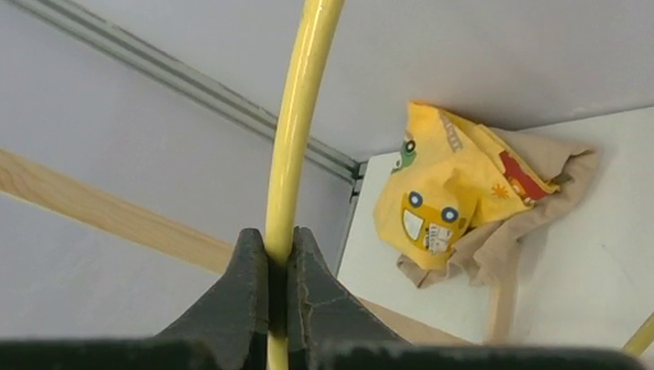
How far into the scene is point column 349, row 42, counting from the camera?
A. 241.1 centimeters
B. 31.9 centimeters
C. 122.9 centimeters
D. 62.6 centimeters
D
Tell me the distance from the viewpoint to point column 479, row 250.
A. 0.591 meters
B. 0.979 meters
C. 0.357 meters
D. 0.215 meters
A
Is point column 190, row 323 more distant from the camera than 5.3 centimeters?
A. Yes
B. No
A
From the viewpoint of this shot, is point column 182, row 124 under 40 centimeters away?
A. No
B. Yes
A
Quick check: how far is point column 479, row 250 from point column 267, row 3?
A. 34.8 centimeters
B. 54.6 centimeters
A
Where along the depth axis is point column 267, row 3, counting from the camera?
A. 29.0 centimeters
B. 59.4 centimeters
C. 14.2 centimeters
B
